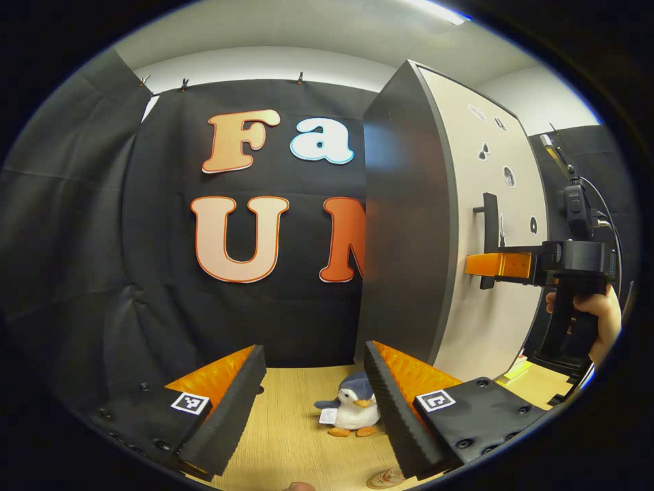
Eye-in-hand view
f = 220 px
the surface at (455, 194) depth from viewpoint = 263 millimeters
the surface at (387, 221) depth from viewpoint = 459 millimeters
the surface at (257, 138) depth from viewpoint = 657 millimeters
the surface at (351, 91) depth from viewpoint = 759 millimeters
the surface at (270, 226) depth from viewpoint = 645 millimeters
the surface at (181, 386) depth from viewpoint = 69 millimeters
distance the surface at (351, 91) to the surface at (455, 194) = 872 millimeters
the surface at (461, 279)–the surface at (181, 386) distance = 329 millimeters
